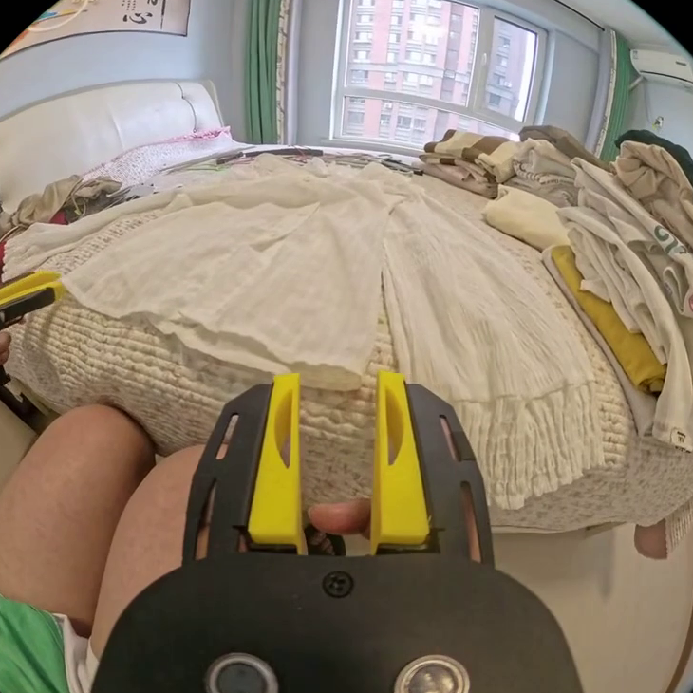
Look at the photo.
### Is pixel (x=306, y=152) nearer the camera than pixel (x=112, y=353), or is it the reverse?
pixel (x=112, y=353)

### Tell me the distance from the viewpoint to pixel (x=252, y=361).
approx. 22.3 cm

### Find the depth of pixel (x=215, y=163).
approx. 110.4 cm

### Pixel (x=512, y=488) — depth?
approx. 16.0 cm

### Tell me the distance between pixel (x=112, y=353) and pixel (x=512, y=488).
approx. 41.9 cm

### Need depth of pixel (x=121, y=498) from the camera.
approx. 20.6 cm

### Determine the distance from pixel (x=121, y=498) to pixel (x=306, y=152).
approx. 161.0 cm

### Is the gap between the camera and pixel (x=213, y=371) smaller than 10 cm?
nope

